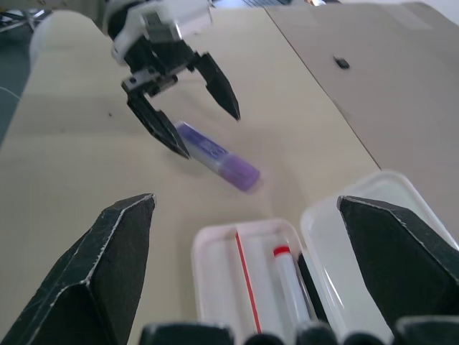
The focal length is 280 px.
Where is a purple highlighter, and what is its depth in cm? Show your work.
Pixel: (220, 161)
Edge pixels: (207, 167), (220, 146)
Apparent size = sqrt((220 - 207)^2 + (167 - 146)^2) = 25 px
Real size ≈ 2.5 cm
Distance from the camera = focal length * real size / apparent size = 280 * 2.5 / 25 = 28.0 cm
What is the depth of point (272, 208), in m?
0.264
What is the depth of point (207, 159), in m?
0.285
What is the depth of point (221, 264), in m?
0.224
